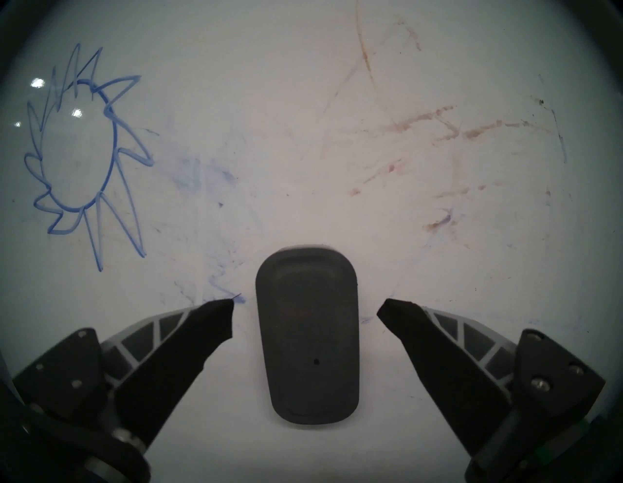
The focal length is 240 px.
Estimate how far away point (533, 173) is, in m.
0.140
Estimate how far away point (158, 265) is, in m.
0.156
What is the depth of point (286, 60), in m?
0.133
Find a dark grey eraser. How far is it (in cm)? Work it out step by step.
Position in the image: (306, 334)
Opposite edges: (261, 339), (359, 331)
Span in pixels = sqrt((359 - 261)**2 + (339 - 331)**2) = 98 px
Actual span ~ 5.9 cm
Distance from the camera = focal length * actual span / span in pixels = 240 * 5.9 / 98 = 14.4 cm
